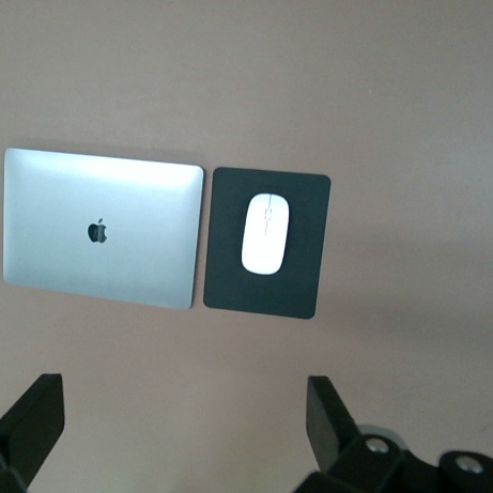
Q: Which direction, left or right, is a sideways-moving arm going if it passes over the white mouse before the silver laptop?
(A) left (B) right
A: A
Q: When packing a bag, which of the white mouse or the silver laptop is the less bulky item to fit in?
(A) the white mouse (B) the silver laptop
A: A
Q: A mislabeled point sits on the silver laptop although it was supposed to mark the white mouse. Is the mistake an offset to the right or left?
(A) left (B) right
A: A
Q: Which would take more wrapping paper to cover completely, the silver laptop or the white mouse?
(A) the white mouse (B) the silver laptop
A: B
